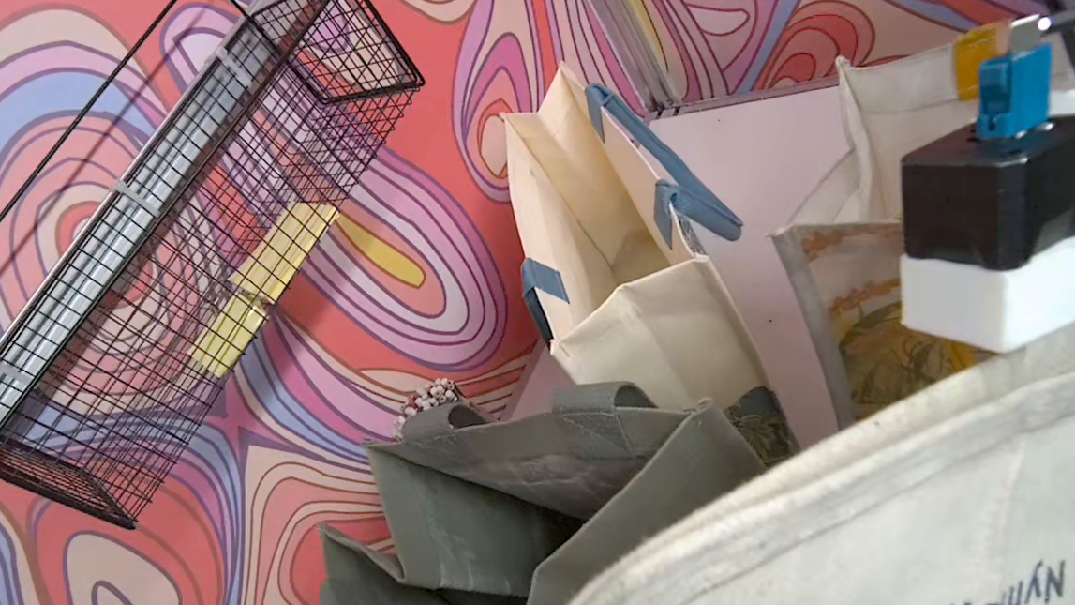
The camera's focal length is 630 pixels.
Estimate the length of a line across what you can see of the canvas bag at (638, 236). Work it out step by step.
Real span ≈ 16.9 cm
Opposite edges: (526, 255), (739, 220)
Span in the image = √((739 − 526)² + (255 − 220)²) = 216 px
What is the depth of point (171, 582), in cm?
58.1
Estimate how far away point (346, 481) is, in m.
0.69
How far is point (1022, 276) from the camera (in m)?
0.14
